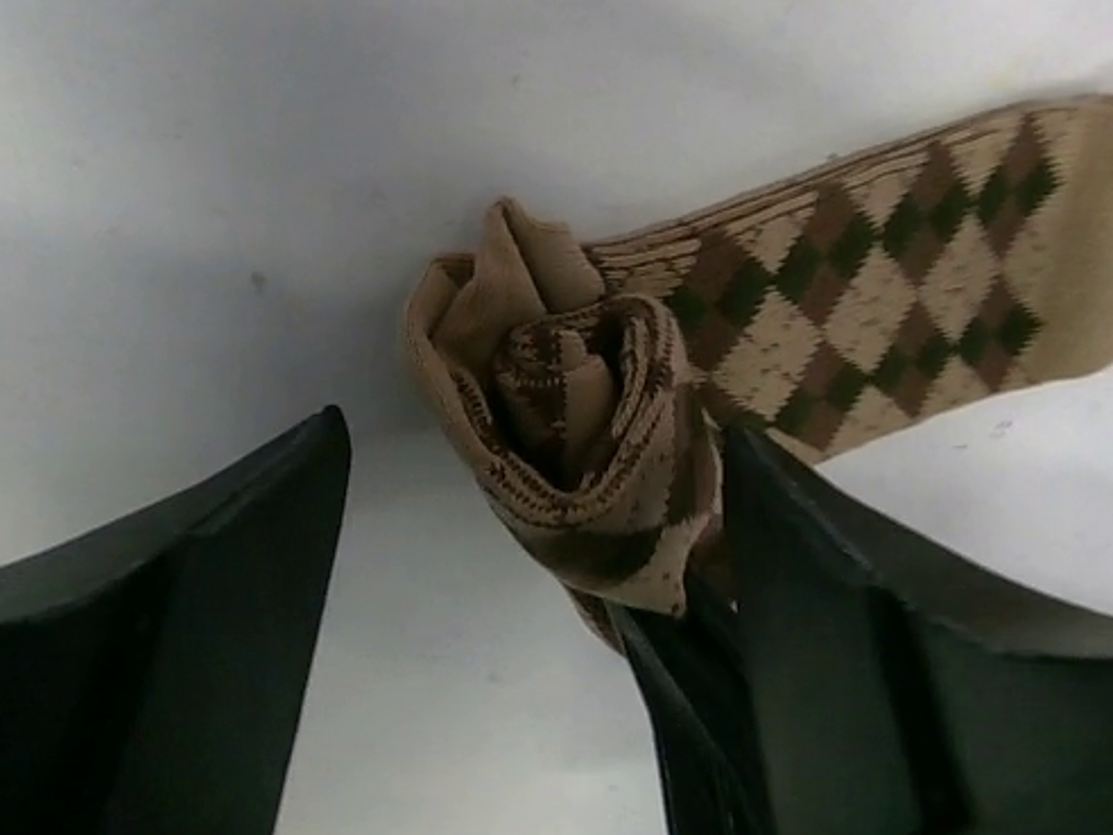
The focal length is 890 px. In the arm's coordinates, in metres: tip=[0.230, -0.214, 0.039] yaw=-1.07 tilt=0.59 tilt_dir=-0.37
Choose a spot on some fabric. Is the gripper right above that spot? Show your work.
Fabric: at (946, 268)
Where the gripper would land: (533, 436)
Error right in the picture ≈ 0.116 m
Error up in the picture ≈ 0.000 m
Picture right, in the arm's axes = (cos(yaw), sin(yaw)) = (cos(-1.07), sin(-1.07)) = (0.480, -0.877)
Picture up, in the arm's axes = (-sin(yaw), cos(yaw)) = (0.877, 0.480)
Move = error right · picture right + error up · picture up = 0.116 · (0.480, -0.877) + 0.000 · (0.877, 0.480) = (0.056, -0.102) m
New position = tip + move = (0.230, -0.214) + (0.056, -0.102) = (0.286, -0.316) m
Distance to move = √(0.056² + (-0.102)²) = 0.116 m
Lined up (within 0.02 m)? 0.116 ≥ 0.02, so no
